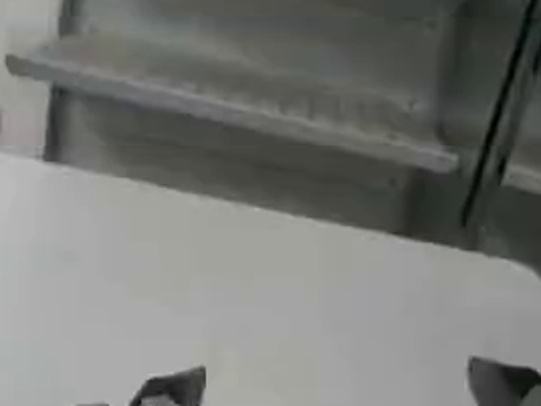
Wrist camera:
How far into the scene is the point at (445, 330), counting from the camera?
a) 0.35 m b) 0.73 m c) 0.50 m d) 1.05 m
c
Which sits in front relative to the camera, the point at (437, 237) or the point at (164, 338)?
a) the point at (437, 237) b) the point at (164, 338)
b
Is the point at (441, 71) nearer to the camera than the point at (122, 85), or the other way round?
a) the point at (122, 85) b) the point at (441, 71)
a
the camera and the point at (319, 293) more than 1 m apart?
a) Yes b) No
b
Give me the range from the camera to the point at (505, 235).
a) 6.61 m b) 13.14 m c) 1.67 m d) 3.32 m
c
